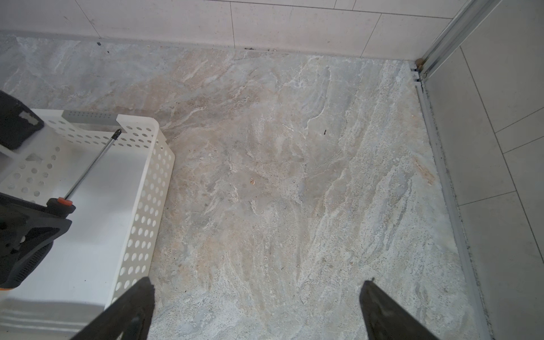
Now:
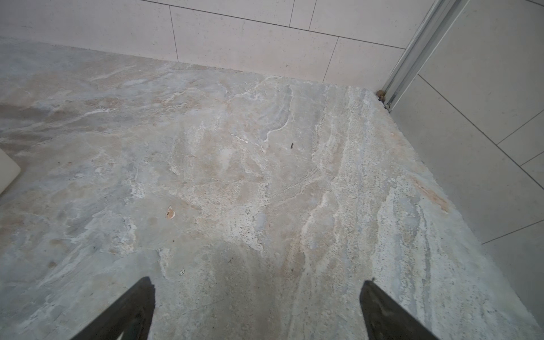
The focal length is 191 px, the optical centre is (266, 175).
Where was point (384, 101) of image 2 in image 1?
[421, 71]
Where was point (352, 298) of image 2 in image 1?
[348, 230]
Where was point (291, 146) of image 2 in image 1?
[324, 132]
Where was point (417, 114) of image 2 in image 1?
[448, 90]
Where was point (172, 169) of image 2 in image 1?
[248, 153]
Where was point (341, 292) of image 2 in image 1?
[342, 227]
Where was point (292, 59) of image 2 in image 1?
[333, 37]
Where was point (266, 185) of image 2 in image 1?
[305, 164]
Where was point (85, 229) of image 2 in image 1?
[214, 189]
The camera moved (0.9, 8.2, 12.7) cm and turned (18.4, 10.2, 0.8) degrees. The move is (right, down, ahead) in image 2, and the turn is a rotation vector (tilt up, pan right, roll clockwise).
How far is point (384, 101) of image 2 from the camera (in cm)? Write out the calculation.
Match in image 1: (421, 71)
Lens distortion: small, but non-square pixels can throw off triangulation
Estimated depth ≈ 43.2 cm
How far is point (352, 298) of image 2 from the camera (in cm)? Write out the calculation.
Match in image 1: (348, 230)
Lens distortion: small, but non-square pixels can throw off triangulation
Estimated depth ≈ 15.9 cm
